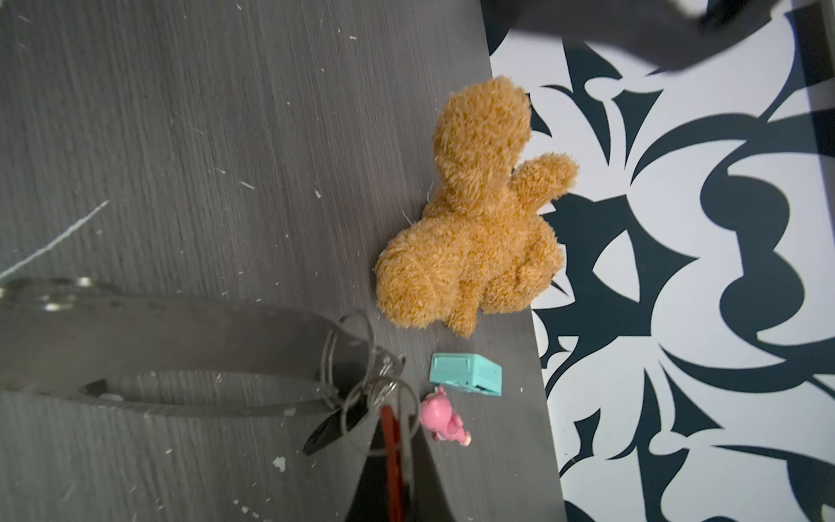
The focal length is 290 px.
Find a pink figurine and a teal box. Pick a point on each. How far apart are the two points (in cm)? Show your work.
Pink figurine: at (442, 421), depth: about 28.8 cm
Teal box: at (468, 372), depth: about 29.6 cm
Gap across the image: about 5.0 cm
Depth gap = 29.6 - 28.8 = 0.8 cm
Distance = sqrt(gap across the image^2 + depth gap^2) = sqrt(5.0^2 + 0.8^2) = 5.1 cm
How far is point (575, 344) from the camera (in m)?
0.576
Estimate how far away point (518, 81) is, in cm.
59.3
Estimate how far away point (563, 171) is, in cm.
30.9
